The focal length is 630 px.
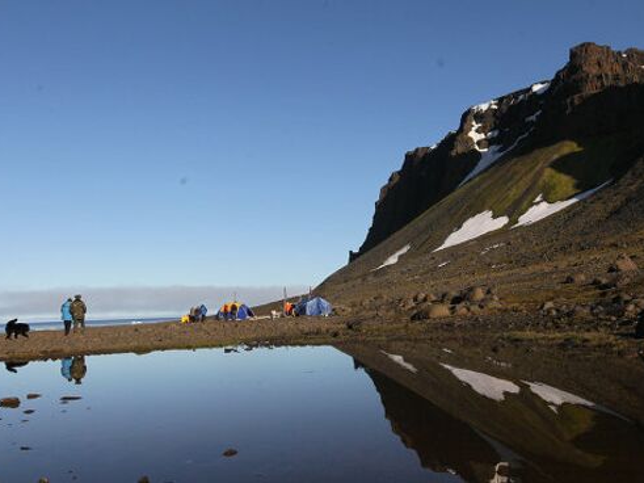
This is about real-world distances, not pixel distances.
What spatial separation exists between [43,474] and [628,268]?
159 ft

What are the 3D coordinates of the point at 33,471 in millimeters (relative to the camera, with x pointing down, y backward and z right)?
(4623, -12952, -5782)

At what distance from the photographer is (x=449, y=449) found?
489 inches

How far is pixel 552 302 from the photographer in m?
39.7

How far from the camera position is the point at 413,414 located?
16.3 metres

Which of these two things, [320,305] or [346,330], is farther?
[320,305]

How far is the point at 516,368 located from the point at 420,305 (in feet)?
101

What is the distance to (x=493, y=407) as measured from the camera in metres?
15.9

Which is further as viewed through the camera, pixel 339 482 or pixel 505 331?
pixel 505 331

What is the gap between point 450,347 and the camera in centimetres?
3034

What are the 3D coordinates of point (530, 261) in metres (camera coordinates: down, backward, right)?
(2.48, -75.75, 25.36)

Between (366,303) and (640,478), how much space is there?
196ft

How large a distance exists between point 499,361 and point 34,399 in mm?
16660

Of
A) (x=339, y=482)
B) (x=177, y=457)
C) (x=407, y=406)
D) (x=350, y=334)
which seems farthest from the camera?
(x=350, y=334)

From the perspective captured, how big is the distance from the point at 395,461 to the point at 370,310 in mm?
48273

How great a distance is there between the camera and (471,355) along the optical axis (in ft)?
87.4

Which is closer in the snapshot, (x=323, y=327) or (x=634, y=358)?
(x=634, y=358)

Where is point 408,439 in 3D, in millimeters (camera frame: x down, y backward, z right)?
(4314, -13725, 1894)

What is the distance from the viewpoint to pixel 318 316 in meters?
60.3

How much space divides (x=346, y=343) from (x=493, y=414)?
73.8 feet

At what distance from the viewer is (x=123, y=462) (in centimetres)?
1340

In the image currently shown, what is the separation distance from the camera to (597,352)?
23.2 meters

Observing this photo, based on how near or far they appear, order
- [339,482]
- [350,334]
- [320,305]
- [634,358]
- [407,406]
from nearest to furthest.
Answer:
[339,482] → [407,406] → [634,358] → [350,334] → [320,305]
